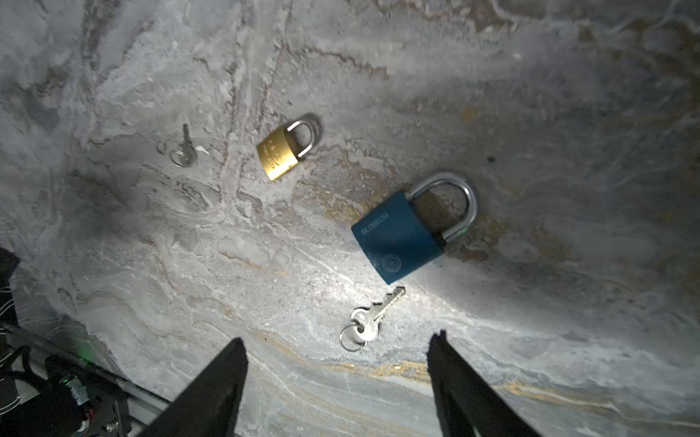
1. Taking image rows numbered from the top, is the row of the key at pixel 368,317 minus the row of the small brass padlock at pixel 278,149 negative or positive?
positive
2. Suppose you tipped the photo onto its side so its top edge faced right. Which of the blue padlock at pixel 397,241 or the key at pixel 368,317 would sit nearer the right edge?
the blue padlock
3. After mirroring the image horizontally, which of the two has the larger x coordinate, the shackle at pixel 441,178 or the small brass padlock at pixel 278,149?
the small brass padlock
4. Scanning the image right to left, which of the blue padlock at pixel 397,241 or the small brass padlock at pixel 278,149 would the arm reach last?
the small brass padlock
5. Counting everything to the gripper's left as seen by the camera, is the shackle one of the things counted?
no
